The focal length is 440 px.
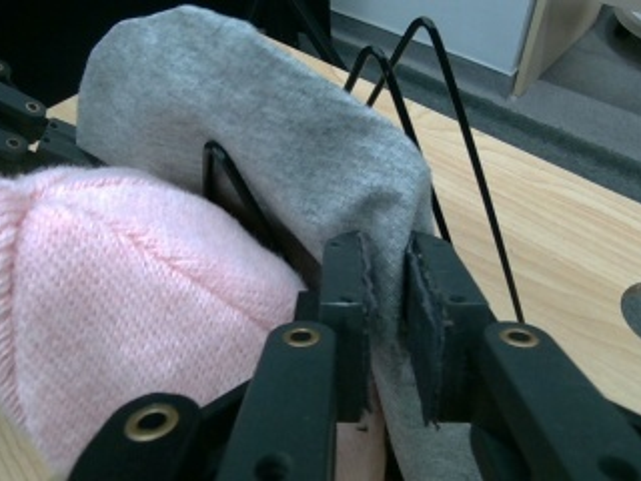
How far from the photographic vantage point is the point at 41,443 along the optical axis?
9.1cm

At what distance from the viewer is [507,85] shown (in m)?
1.301

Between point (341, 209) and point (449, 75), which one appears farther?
point (449, 75)

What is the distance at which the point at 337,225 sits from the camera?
0.105 m

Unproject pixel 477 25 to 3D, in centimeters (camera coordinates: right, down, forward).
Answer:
(46.8, -64.0, 126.0)

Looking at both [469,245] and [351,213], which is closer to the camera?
[351,213]

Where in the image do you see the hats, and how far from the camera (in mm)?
[367, 153], 101 mm

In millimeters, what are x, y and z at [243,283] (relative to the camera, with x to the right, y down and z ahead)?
(-17, 9, 96)

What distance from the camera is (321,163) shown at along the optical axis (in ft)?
0.348

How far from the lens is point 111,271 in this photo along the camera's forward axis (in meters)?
0.088

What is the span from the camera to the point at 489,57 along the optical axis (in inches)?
50.99

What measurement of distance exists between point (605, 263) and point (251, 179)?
0.874 feet

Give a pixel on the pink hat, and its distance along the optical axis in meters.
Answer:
(93, 271), 0.087 meters

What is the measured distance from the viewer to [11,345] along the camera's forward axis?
0.277 feet

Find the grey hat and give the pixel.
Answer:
[253,111]

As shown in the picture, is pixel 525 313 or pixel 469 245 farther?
pixel 469 245

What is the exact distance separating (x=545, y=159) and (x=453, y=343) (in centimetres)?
123.9

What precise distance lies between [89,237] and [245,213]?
0.057 m

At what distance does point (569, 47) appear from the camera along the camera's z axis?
1.446 metres

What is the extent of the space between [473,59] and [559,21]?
0.259 m
